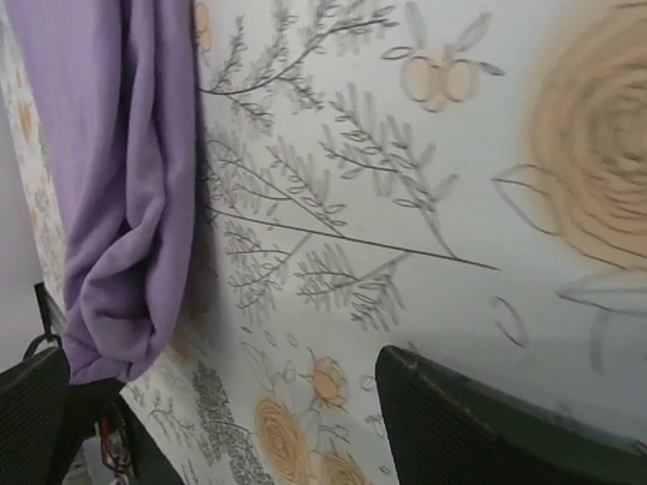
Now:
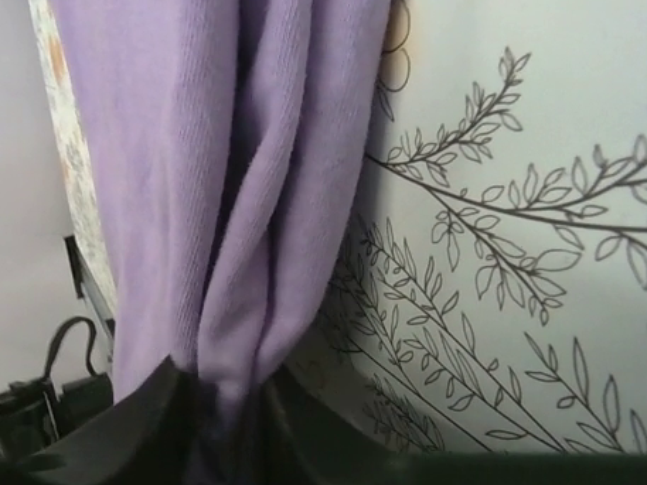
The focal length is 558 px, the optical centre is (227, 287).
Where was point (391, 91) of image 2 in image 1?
[204, 51]
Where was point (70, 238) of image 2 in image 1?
[39, 284]
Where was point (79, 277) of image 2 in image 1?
[48, 321]
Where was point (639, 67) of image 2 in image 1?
[268, 10]
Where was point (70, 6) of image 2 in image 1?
[36, 54]
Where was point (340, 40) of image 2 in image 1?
[172, 25]
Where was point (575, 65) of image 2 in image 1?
[254, 15]
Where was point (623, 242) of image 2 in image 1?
[280, 83]
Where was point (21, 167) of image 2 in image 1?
out of view
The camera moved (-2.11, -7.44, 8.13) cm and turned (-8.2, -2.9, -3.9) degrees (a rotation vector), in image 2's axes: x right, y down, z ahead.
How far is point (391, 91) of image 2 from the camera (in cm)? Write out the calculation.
Same point in image 1: (204, 51)
Lens distortion: small
Without the rotation = (204, 51) rotated by (8.2, 2.9, 3.9) degrees = (252, -50)
Parallax in y = -50 - 91 = -141 px
Pixels from centre = -50 - 287 = -337 px
Depth = (focal length * move down - pixels from centre * move ahead) / parallax = (558 * (-7.44) - (-337) * 8.13) / (-141) = (-4151.52 - (-2739.81)) / (-141) = -1411.71 / (-141) = 10.0 cm
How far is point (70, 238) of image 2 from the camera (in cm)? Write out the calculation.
Same point in image 1: (39, 284)
Lens distortion: small
Without the rotation = (39, 284) rotated by (8.2, 2.9, 3.9) degrees = (71, 192)
Parallax in y = 192 - 238 = -46 px
Pixels from centre = 192 - 287 = -95 px
Depth = (focal length * move down - pixels from centre * move ahead) / parallax = (558 * (-7.44) - (-95) * 8.13) / (-46) = (-4151.52 - (-772.35)) / (-46) = -3379.17 / (-46) = 73.5 cm
